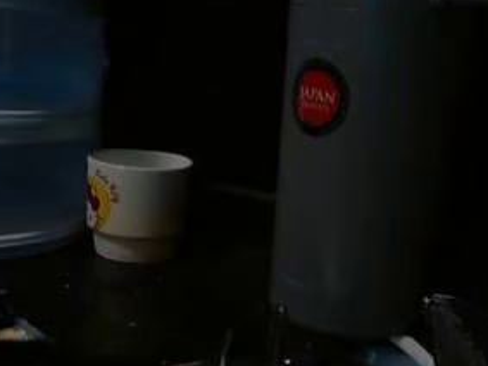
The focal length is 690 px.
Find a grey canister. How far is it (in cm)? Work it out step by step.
Position in the image: (375, 66)
Opposite edges: (281, 144), (445, 157)
Apparent span = √((445 - 281)² + (157 - 144)²) = 165 px
Physical span ≈ 10.6 cm
Distance = focal length · physical span / apparent span = 690 · 10.6 / 165 = 44.3 cm
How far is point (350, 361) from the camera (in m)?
0.452
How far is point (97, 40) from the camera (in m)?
0.573
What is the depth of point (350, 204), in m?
0.443
